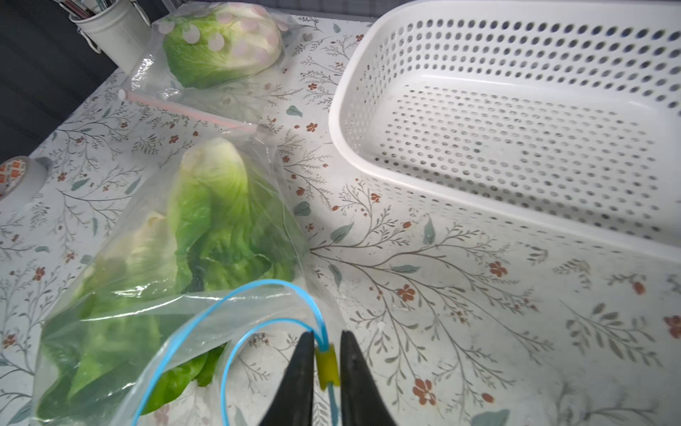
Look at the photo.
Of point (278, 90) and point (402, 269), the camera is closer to point (402, 269).
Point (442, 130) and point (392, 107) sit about 2.9in from each other.
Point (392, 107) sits 12.9in from the camera.
